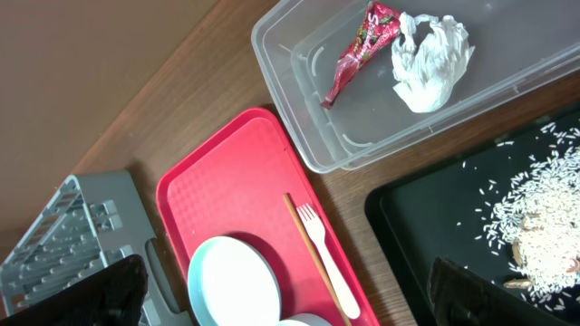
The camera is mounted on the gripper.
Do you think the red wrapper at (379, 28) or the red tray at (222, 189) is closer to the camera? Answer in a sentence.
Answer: Comparing how far the red wrapper at (379, 28) and the red tray at (222, 189) are from the camera, the nearer is the red wrapper.
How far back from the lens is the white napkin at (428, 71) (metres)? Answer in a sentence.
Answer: From the lens, the white napkin at (428, 71) is about 0.298 metres away.
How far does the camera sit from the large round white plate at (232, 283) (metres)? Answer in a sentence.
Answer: The z-distance from the camera to the large round white plate at (232, 283) is 0.478 metres.
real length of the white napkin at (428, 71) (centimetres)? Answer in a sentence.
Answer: The true length of the white napkin at (428, 71), not its pixel size, is 10.2 centimetres.
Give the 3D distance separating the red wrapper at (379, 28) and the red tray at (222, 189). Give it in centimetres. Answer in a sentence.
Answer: The direct distance between the red wrapper at (379, 28) and the red tray at (222, 189) works out to 32.8 centimetres.
